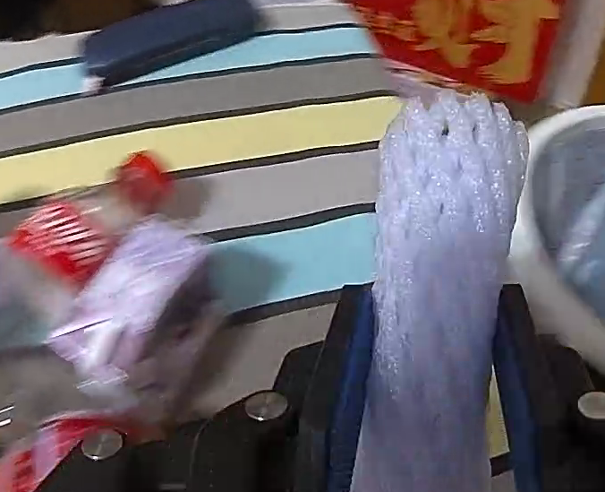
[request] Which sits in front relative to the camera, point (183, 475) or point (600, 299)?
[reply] Point (183, 475)
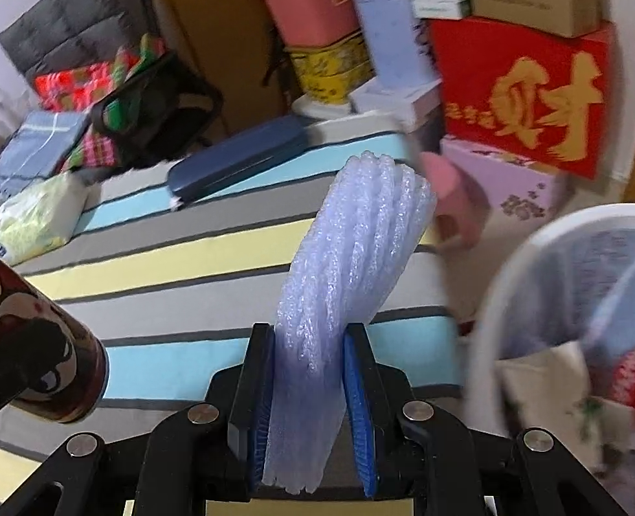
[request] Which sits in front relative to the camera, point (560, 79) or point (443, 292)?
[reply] Point (443, 292)
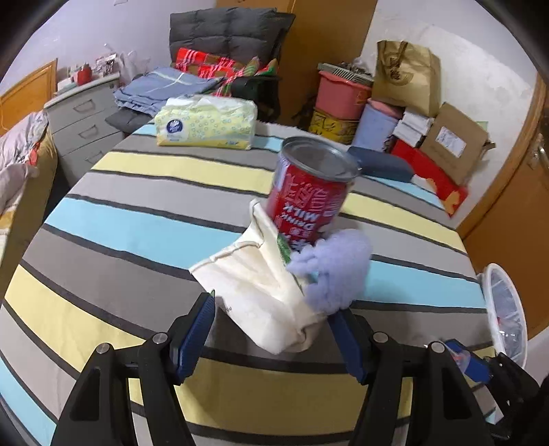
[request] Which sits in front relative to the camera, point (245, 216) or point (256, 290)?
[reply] Point (256, 290)
